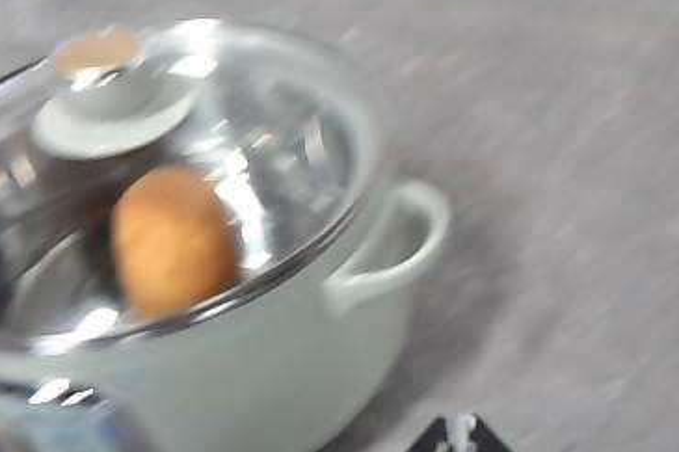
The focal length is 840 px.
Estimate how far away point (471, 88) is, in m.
0.683
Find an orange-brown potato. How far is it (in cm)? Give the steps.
Pixel: (172, 239)
Opposite edges: (114, 258), (228, 220)
Size in pixels = sqrt((228 - 114)**2 + (258 - 220)**2) = 120 px
True size ~ 5.9 cm
Distance from the camera = focal length * true size / size in pixels = 840 * 5.9 / 120 = 41.3 cm
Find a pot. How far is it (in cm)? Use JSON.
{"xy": [201, 372], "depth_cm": 34.4}
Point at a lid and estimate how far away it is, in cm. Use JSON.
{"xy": [127, 196], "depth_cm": 42.8}
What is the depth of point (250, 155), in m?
0.489
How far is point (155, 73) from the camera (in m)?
0.374
